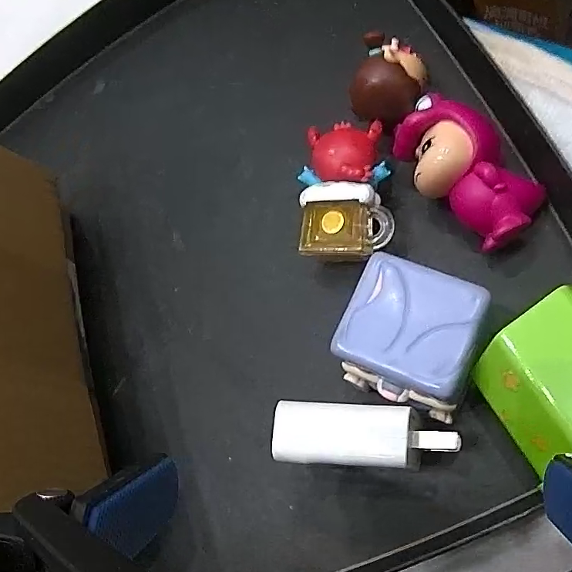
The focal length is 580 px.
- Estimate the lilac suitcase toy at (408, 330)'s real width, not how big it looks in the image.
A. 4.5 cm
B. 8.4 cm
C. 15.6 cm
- A
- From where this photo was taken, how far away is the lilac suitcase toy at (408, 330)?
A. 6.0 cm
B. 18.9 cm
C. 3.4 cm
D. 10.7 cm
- B
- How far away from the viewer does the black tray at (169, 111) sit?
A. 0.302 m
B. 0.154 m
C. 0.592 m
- A
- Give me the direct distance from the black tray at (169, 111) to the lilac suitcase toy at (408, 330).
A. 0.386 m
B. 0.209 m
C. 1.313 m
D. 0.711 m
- B
